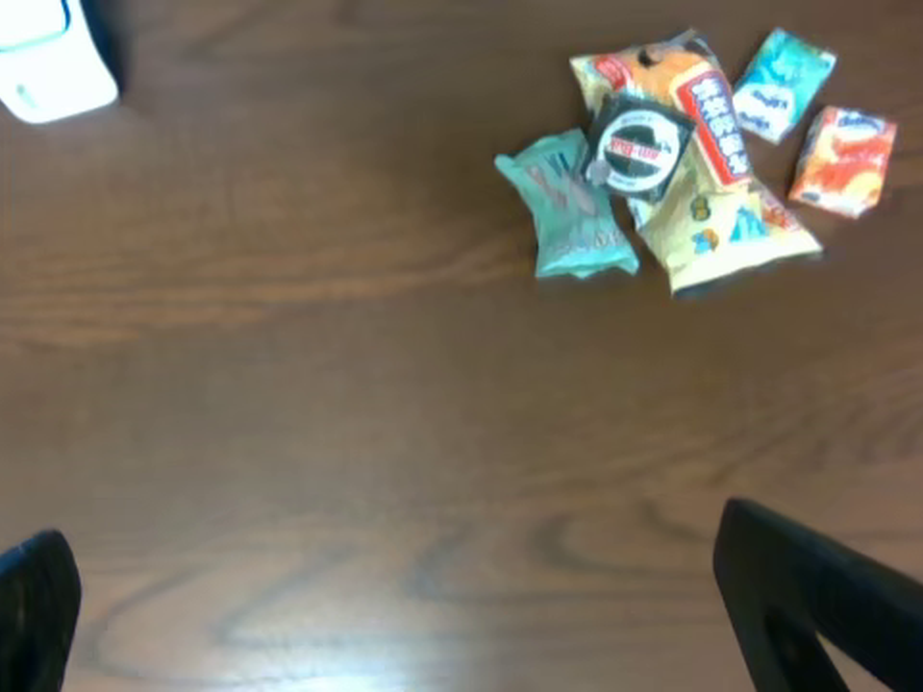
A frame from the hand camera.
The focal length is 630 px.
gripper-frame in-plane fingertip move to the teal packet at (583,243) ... 0.145 meters to the right, then 0.049 meters down
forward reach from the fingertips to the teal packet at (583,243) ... 0.367 meters
